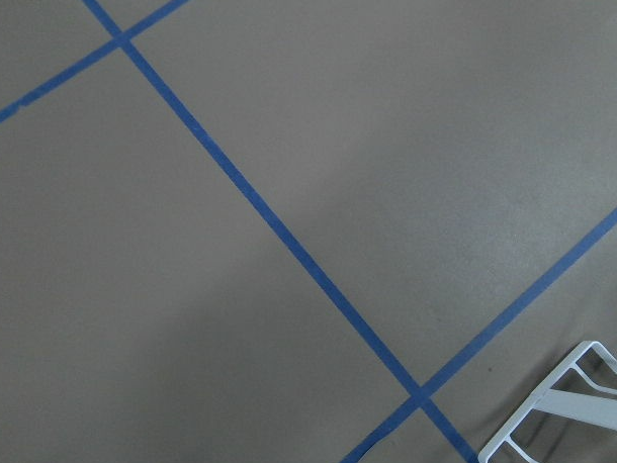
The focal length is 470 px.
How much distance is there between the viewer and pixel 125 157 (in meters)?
0.390

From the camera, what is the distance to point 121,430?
34.4cm

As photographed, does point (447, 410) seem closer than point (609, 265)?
Yes

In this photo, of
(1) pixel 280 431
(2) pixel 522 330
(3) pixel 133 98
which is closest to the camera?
(1) pixel 280 431

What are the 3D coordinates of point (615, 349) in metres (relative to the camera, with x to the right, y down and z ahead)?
(0.248, 0.095, 0.375)

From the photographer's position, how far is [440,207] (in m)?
0.395

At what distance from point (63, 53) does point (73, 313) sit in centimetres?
22.7

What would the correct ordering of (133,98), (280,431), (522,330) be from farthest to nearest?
(133,98), (522,330), (280,431)

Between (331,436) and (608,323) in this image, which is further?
(608,323)

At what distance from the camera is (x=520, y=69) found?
1.406ft

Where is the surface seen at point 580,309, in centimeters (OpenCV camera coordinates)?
(22.2, 6.4, 38.1)

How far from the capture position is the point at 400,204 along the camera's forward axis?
394 millimetres

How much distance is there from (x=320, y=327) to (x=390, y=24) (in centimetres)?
28.2

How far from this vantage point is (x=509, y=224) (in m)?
0.395

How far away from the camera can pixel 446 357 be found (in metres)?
0.367

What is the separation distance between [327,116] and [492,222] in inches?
6.59

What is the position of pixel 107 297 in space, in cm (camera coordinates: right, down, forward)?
(-15.6, 5.2, 36.4)

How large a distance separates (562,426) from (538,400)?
0.034 metres

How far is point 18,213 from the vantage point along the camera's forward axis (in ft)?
1.230

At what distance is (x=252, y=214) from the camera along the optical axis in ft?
1.263

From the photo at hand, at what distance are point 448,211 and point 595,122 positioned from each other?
0.165m

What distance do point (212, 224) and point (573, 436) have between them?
326 millimetres
